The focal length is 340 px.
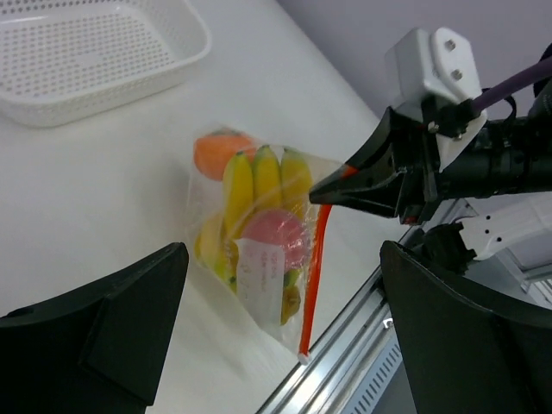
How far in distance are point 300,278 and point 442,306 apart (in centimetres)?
26.5

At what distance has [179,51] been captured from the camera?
61.8 cm

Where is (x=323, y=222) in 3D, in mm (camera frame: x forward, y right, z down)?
(342, 44, 15)

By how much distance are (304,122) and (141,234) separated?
406 mm

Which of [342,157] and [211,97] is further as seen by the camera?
[342,157]

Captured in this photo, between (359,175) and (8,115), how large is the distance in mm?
465

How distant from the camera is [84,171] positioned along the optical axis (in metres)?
0.471

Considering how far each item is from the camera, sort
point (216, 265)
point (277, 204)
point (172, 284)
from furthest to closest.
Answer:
1. point (216, 265)
2. point (277, 204)
3. point (172, 284)

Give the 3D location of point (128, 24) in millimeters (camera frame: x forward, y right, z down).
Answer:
(609, -279, -334)

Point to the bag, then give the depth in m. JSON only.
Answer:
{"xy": [259, 259], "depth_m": 0.350}

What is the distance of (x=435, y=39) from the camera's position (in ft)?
0.572

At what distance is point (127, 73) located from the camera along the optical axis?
56.6 centimetres

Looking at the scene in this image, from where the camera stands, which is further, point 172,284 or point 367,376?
point 367,376

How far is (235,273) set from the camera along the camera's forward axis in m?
0.369

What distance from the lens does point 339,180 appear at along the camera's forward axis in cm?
29.2

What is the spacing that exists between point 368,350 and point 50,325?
0.564m

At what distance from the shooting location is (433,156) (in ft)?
0.708

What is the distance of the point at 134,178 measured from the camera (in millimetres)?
499
